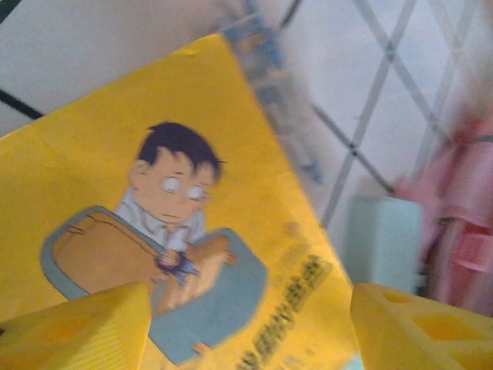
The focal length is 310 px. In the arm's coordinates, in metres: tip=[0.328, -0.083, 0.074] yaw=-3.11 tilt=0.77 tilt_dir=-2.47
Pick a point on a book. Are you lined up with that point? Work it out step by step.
Book: at (232, 232)
Going straight down, the gripper lands at: (177, 261)
Offset right in the picture ≈ 0.027 m
Offset up in the picture ≈ 0.010 m
Picture right, in the arm's axes = (cos(yaw), sin(yaw)) = (cos(-3.11), sin(-3.11)) = (-1.000, -0.032)
Picture up, in the arm's axes = (-sin(yaw), cos(yaw)) = (0.032, -1.000)
Move = offset right · picture right + offset up · picture up = 0.027 · (-1.000, -0.032) + 0.010 · (0.032, -1.000) = (-0.027, -0.011) m
New position = tip + move = (0.328, -0.083) + (-0.027, -0.011) = (0.301, -0.094) m
Distance to move = √((-0.027)² + (-0.011)²) = 0.029 m
Lined up (within 0.02 m)? 0.029 ≥ 0.02, so no
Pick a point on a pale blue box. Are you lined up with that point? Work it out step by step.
Pale blue box: at (381, 243)
Going straight down, the gripper lands at: (177, 261)
Offset right in the picture ≈ 0.151 m
Offset up in the picture ≈ -0.010 m, after correcting for the viewing angle (in raw pixels, the point is above the landing spot)
Picture right, in the arm's axes = (cos(yaw), sin(yaw)) = (cos(-3.11), sin(-3.11)) = (-1.000, -0.032)
Picture up, in the arm's axes = (-sin(yaw), cos(yaw)) = (0.032, -1.000)
Move = offset right · picture right + offset up · picture up = 0.151 · (-1.000, -0.032) + (-0.010) · (0.032, -1.000) = (-0.151, 0.005) m
New position = tip + move = (0.328, -0.083) + (-0.151, 0.005) = (0.177, -0.078) m
Distance to move = √((-0.151)² + 0.005²) = 0.151 m
Lined up (within 0.02 m)? 0.151 ≥ 0.02, so no
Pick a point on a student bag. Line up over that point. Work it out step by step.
Student bag: at (470, 209)
Going straight down, the gripper lands at: (177, 261)
Offset right in the picture ≈ 0.281 m
Offset up in the picture ≈ 0.007 m
Picture right, in the arm's axes = (cos(yaw), sin(yaw)) = (cos(-3.11), sin(-3.11)) = (-1.000, -0.032)
Picture up, in the arm's axes = (-sin(yaw), cos(yaw)) = (0.032, -1.000)
Move = offset right · picture right + offset up · picture up = 0.281 · (-1.000, -0.032) + 0.007 · (0.032, -1.000) = (-0.281, -0.016) m
New position = tip + move = (0.328, -0.083) + (-0.281, -0.016) = (0.047, -0.099) m
Distance to move = √((-0.281)² + (-0.016)²) = 0.281 m
Already lined up (within 0.02 m)? 0.281 ≥ 0.02, so no
